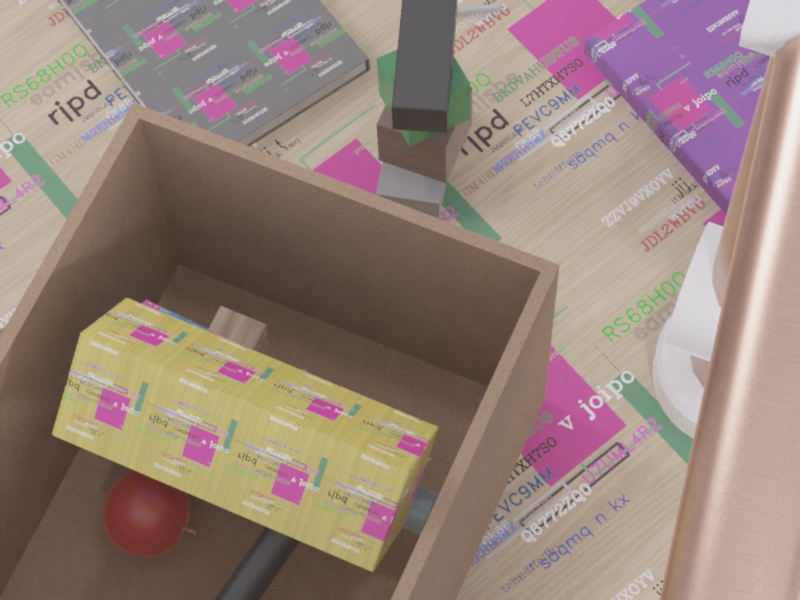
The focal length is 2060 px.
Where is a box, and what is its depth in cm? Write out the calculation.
Location: (244, 432)
Edges: (73, 361), (411, 501)
Size in pixels = √((411 − 73)² + (501 − 361)²) = 366 px
True size ≈ 22.0 cm
Depth = focal length × true size / size in pixels = 2060 × 22.0 / 366 = 123.8 cm
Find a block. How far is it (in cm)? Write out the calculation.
Location: (424, 65)
Edges: (396, 62), (452, 67)
Size in pixels = √((452 − 396)² + (67 − 62)²) = 56 px
True size ≈ 3.9 cm
Depth = focal length × true size / size in pixels = 2060 × 3.9 / 56 = 143.5 cm
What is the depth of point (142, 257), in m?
1.453
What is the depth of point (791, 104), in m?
1.040
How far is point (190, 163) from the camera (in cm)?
137.1
